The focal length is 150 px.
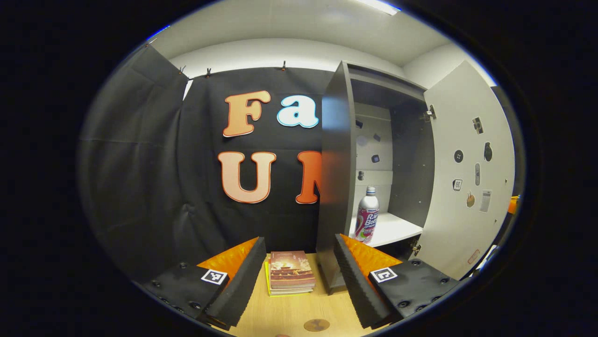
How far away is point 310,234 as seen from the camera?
2.694 feet

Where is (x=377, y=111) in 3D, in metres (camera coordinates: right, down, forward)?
(0.418, -0.347, 0.649)

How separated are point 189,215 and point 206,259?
0.394 m

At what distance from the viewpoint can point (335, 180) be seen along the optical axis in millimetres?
461

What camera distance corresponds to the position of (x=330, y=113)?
1.690 ft

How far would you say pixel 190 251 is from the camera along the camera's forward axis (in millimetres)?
611

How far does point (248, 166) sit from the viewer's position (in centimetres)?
79.3

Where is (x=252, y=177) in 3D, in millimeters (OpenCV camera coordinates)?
(-246, 48, 797)

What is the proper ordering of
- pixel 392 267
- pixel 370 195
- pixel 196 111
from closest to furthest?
pixel 392 267, pixel 370 195, pixel 196 111

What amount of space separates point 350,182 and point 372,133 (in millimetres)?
458

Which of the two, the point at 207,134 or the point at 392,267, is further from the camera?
the point at 207,134

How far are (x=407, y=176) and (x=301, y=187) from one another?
548 millimetres

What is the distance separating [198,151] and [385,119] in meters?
1.090

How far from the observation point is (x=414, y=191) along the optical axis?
489mm

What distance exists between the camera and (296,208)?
81.2 centimetres

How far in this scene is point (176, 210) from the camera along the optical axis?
614 mm

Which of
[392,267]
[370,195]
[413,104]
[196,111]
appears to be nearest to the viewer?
[392,267]

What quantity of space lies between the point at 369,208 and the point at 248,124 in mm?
765

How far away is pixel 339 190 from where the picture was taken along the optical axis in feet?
1.363

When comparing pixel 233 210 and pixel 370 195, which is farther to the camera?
pixel 233 210

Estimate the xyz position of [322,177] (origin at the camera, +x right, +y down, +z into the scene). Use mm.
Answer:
(107, 38, 645)

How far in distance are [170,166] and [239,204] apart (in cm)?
48.9

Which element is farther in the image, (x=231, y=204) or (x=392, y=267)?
(x=231, y=204)
